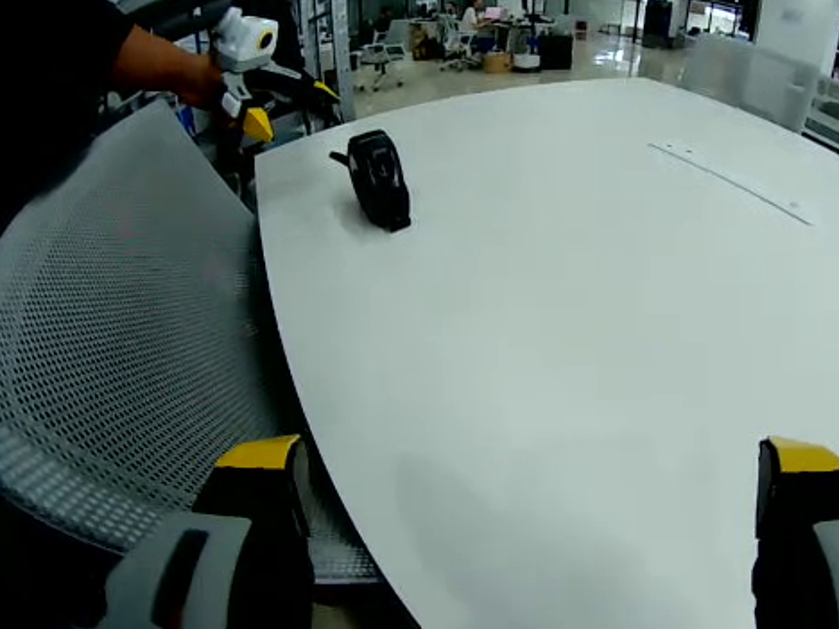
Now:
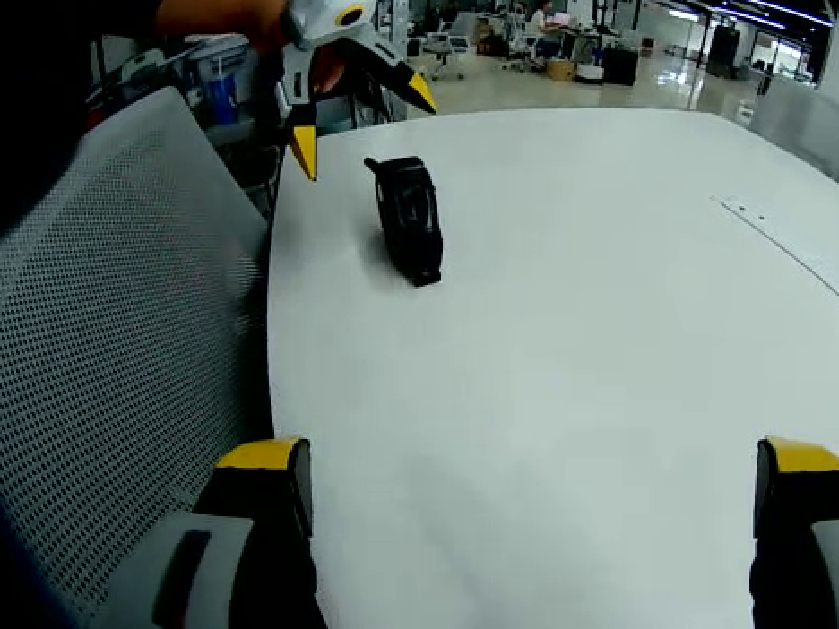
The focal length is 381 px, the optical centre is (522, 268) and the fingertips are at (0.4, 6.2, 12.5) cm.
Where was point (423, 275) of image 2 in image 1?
[396, 220]
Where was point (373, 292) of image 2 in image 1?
[355, 242]
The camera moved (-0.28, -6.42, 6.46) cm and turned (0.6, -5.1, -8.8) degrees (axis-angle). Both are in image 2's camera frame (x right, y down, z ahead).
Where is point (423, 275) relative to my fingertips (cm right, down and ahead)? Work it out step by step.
Same point in image 1: (396, 220)
Lens distortion: small
With the camera's turn undone = (396, 220) rotated by (-0.6, 5.1, 8.8) degrees = (441, 209)
Parallax in y = 209 − 275 = -66 px
Pixels from centre = 209 − 268 = -59 px
Depth = (focal length × move down − pixels from centre × move ahead) ÷ parallax = (381 × (-6.42) − (-59) × 6.46) ÷ (-66) = (-2446.02 − (-381.14)) ÷ (-66) = -2064.88 ÷ (-66) = 31.3 cm
Right of the camera = (x − centre x) × depth ÷ focal length = (423 − 522) × 31.3 ÷ 381 = -8.1 cm
Down from the camera = (y − centre y) × depth ÷ focal length = (275 − 268) × 31.3 ÷ 381 = 0.6 cm
From the fingertips = (right, down, depth) − fingertips = (-8.1, 0.6, 31.3) − (0.4, 6.2, 12.5) = (-8.5, -5.6, 18.8) cm
If I closed now, would that point be between the fingertips? no
